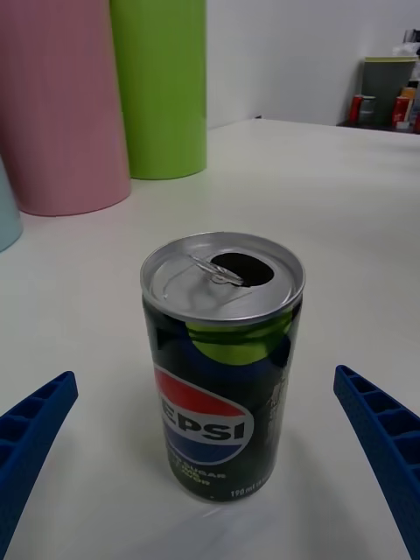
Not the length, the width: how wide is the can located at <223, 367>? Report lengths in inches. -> Approximately 1.8 in.
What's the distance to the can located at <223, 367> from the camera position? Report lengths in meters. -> Looks like 0.099 m.
